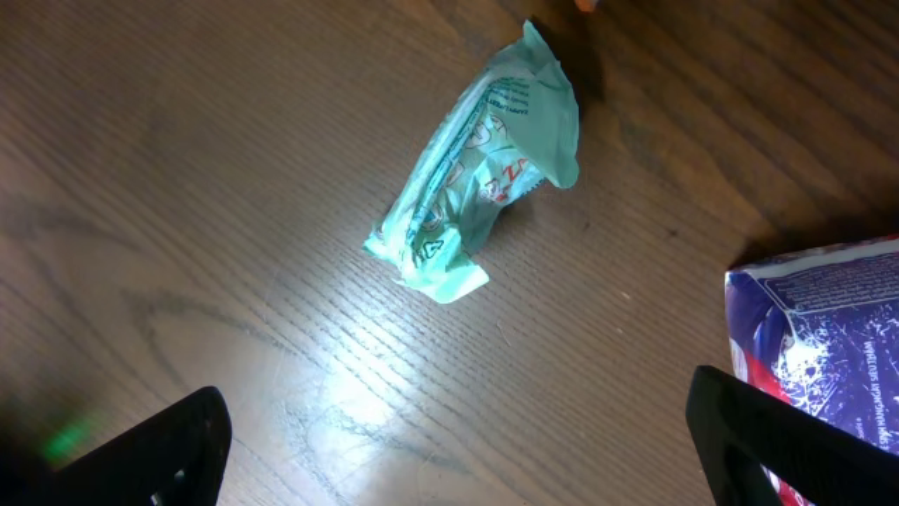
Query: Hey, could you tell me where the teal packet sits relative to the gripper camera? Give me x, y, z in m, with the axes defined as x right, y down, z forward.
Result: (-0.011, -0.005, 0.174)
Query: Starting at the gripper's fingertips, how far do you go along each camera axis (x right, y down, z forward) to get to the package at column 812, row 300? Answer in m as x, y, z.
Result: (0.131, -0.017, 0.066)
